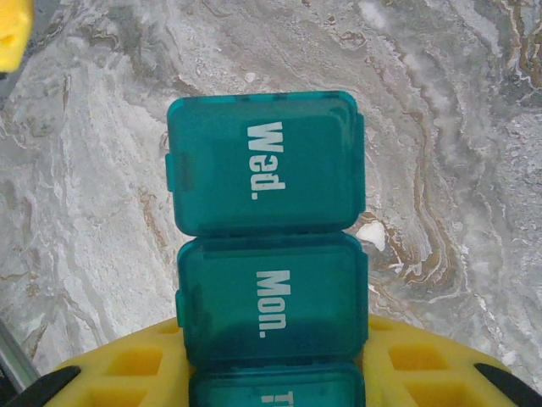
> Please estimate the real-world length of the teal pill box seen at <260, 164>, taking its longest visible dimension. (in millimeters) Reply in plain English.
Tip to tip, the teal pill box seen at <260, 164> measures about 40 mm.
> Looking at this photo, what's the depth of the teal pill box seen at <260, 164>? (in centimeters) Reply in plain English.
The range from the camera to the teal pill box seen at <260, 164> is 7 cm.
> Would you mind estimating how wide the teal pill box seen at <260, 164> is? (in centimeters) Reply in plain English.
In reality, the teal pill box seen at <260, 164> is 3 cm wide.
